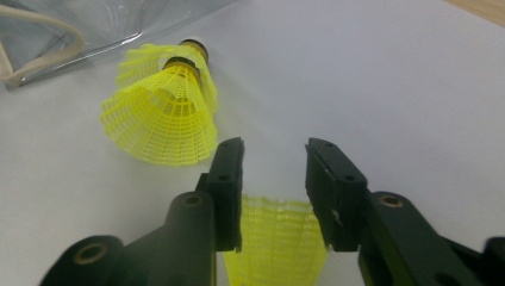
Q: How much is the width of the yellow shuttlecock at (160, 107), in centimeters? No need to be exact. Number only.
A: 6
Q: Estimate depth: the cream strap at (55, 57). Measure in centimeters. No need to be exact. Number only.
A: 21
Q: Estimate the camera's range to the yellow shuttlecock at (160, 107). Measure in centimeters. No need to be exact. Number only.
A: 18
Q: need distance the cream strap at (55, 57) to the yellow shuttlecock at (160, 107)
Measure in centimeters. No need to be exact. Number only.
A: 11
